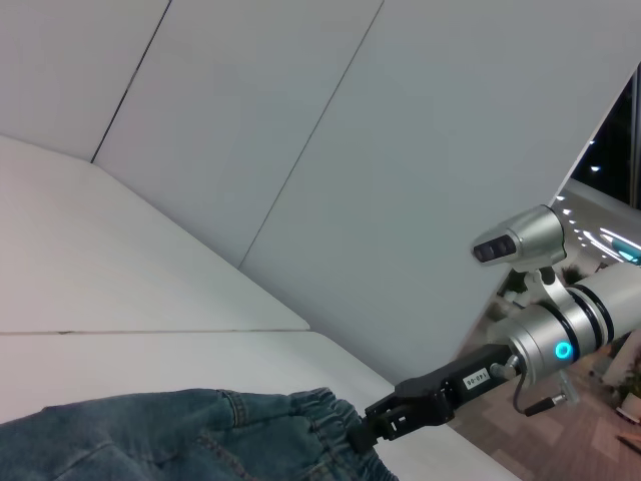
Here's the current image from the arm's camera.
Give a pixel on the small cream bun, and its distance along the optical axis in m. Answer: Not in view.
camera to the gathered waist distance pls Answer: Around 0.524 meters.
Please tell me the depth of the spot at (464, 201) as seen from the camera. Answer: Around 0.860 meters.
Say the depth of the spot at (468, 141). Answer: Around 0.863 meters.
